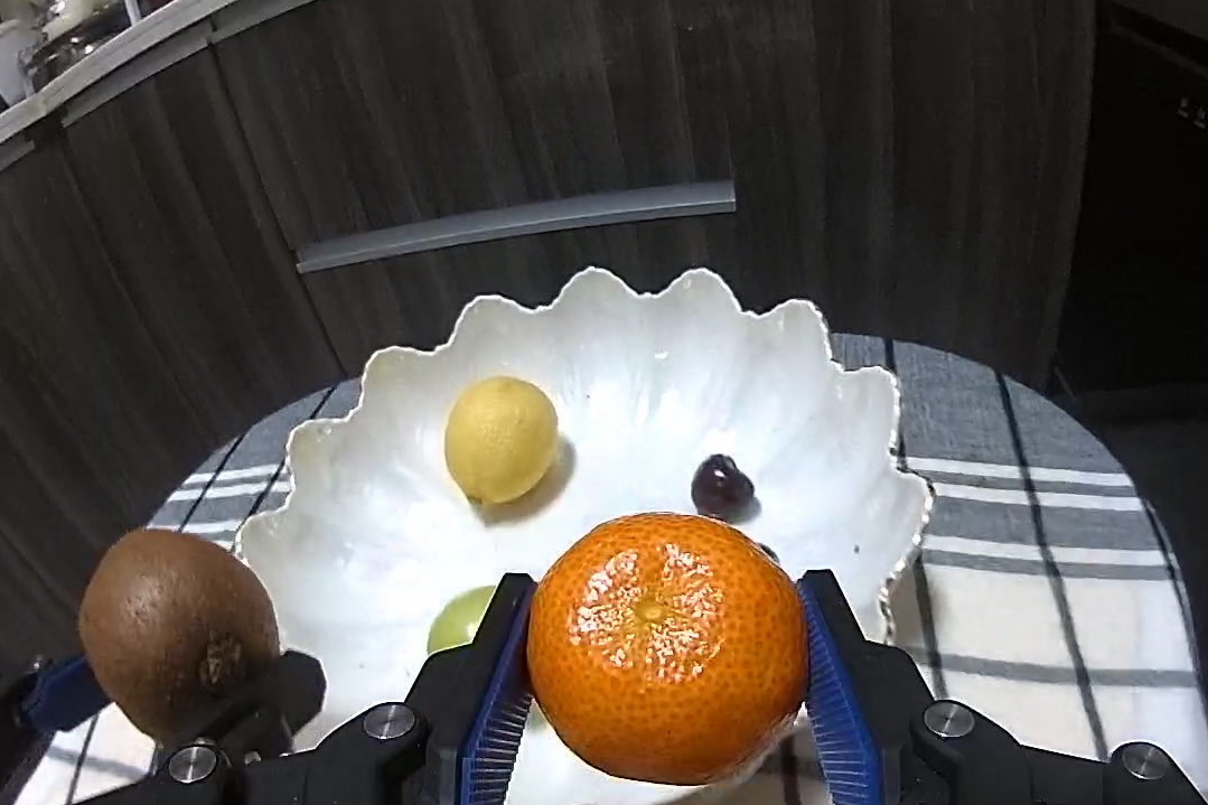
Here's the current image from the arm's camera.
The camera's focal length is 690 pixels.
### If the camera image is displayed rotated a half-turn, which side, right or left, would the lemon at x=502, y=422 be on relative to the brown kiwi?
left

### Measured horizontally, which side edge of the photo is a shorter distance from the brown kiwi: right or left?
left

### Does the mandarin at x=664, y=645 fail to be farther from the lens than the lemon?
yes

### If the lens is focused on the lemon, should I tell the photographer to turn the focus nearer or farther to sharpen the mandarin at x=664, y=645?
nearer

